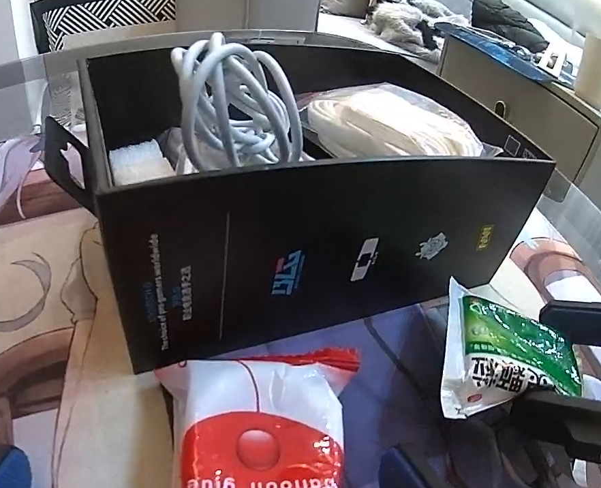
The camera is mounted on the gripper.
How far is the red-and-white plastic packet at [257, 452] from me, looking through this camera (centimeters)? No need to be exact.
It's roughly 10 cm from the lens.
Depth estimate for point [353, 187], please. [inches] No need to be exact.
Estimated at 5 in.
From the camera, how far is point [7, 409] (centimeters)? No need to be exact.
Close to 11 cm.
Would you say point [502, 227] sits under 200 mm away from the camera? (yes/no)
yes
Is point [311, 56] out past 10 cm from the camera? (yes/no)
yes
